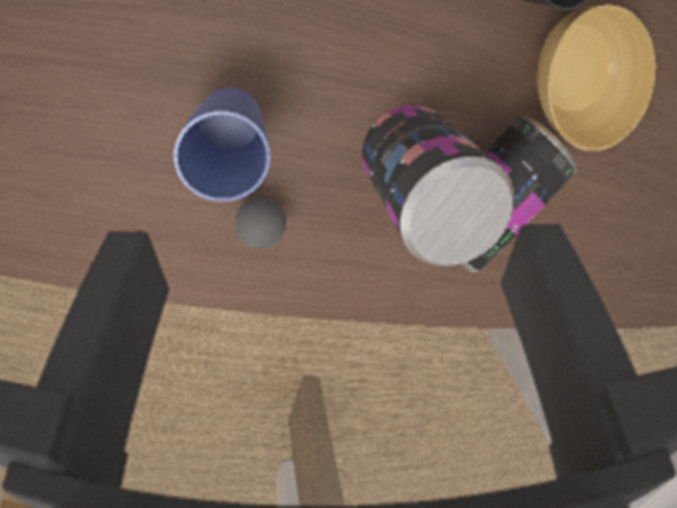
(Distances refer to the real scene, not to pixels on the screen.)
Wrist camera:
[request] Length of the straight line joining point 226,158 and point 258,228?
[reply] roughly 5.5 centimetres
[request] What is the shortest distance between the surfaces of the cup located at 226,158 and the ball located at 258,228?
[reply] roughly 3.5 centimetres
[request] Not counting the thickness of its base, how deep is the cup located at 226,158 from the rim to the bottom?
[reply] roughly 7.0 centimetres
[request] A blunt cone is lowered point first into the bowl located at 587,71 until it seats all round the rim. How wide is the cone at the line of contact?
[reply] roughly 11.8 centimetres
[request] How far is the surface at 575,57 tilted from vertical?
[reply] roughly 90 deg
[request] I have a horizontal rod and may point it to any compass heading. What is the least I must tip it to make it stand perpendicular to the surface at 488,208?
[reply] roughly 90 deg
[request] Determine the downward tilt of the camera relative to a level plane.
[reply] roughly 53 deg
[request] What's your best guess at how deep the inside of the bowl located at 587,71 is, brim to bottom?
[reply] roughly 4.0 centimetres
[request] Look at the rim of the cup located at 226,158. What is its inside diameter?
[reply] roughly 5.2 centimetres
